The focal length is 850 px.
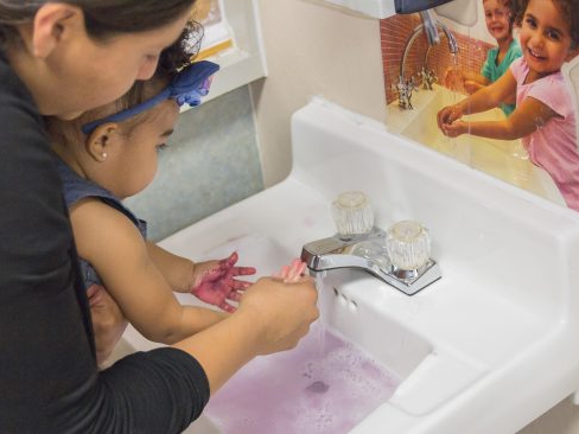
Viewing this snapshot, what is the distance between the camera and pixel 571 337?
0.84 meters

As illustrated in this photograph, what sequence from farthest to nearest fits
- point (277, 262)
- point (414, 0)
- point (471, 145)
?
point (277, 262)
point (471, 145)
point (414, 0)

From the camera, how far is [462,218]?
0.91 metres

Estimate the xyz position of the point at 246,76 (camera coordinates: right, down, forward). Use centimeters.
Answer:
(-6, -19, 114)

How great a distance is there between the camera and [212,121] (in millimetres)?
1187

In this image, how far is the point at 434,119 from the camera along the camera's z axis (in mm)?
925

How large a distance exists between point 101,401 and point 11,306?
0.40 ft

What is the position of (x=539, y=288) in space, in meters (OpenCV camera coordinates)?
(0.25, 0.07, 0.85)

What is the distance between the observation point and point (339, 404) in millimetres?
925

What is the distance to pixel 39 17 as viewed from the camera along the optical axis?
52cm

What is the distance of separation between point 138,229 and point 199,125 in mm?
377

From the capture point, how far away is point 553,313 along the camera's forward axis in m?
0.84

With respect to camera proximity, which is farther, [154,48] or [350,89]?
[350,89]

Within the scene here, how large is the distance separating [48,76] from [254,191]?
71 centimetres

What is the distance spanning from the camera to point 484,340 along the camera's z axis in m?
0.85

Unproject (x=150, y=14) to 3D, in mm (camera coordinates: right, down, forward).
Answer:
(-91, -132, 553)

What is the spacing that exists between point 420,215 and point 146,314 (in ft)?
1.09

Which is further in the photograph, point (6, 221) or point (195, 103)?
point (195, 103)

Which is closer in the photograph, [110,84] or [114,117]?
[110,84]

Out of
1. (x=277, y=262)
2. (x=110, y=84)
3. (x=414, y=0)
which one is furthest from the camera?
(x=277, y=262)

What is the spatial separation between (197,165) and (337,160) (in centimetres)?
23

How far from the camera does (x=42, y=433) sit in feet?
1.91

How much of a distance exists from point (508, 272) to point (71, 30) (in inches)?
20.8
